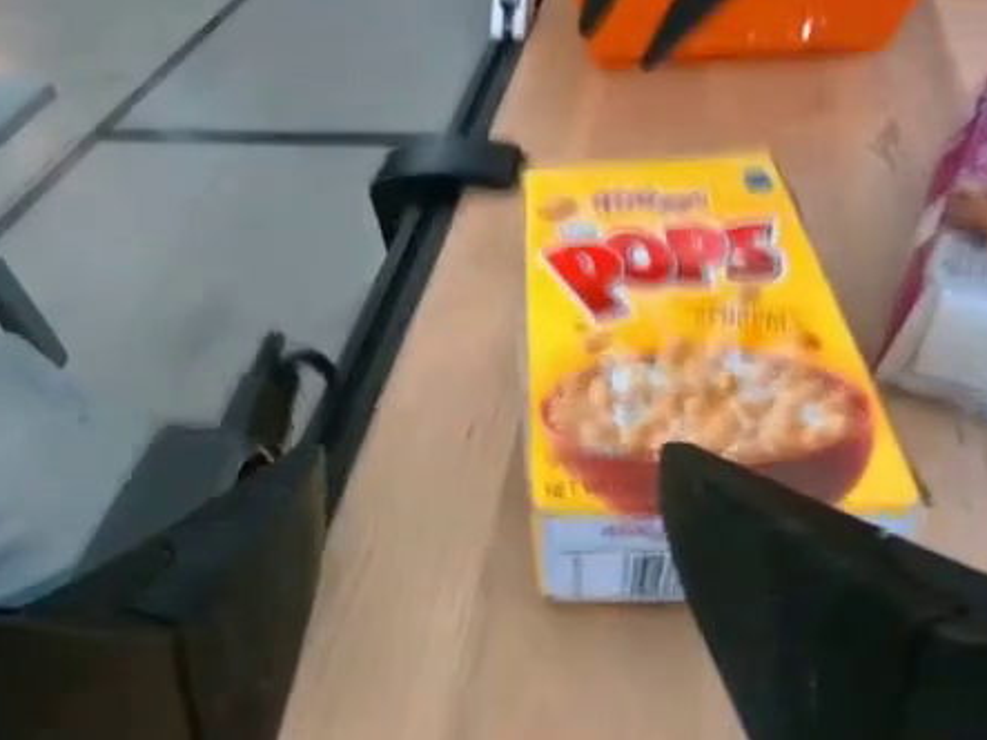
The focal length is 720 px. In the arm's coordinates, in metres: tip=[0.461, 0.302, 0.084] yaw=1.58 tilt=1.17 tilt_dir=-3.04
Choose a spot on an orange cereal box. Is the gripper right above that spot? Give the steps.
Orange cereal box: pixel (691, 346)
Going straight down, the gripper lands at: (534, 668)
Error right in the image ~ 0.044 m
Error up in the image ~ 0.052 m
Image right, in the arm's axes = (cos(yaw), sin(yaw)) = (cos(1.58), sin(1.58)) = (-0.009, 1.000)
Image up, in the arm's axes = (-sin(yaw), cos(yaw)) = (-1.000, -0.009)
Move = error right * image right + error up * image up = 0.044 * (-0.009, 1.000) + 0.052 * (-1.000, -0.009) = (-0.052, 0.044) m
New position = tip + move = (0.461, 0.302) + (-0.052, 0.044) = (0.409, 0.346) m
Length of the move = sqrt((-0.052)**2 + 0.044**2) = 0.068 m
Lined up (within 0.02 m)? 0.068 >= 0.02, so no
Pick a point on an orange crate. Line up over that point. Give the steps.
Orange crate: pixel (825, 1)
Going straight down, the gripper lands at: (534, 668)
Error right in the image ~ 0.149 m
Error up in the image ~ 0.248 m
Image right, in the arm's axes = (cos(yaw), sin(yaw)) = (cos(1.58), sin(1.58)) = (-0.009, 1.000)
Image up, in the arm's axes = (-sin(yaw), cos(yaw)) = (-1.000, -0.009)
Move = error right * image right + error up * image up = 0.149 * (-0.009, 1.000) + 0.248 * (-1.000, -0.009) = (-0.249, 0.147) m
New position = tip + move = (0.461, 0.302) + (-0.249, 0.147) = (0.212, 0.449) m
Length of the move = sqrt((-0.249)**2 + 0.147**2) = 0.289 m
Lined up to begin with (within 0.02 m)? 0.289 >= 0.02, so no
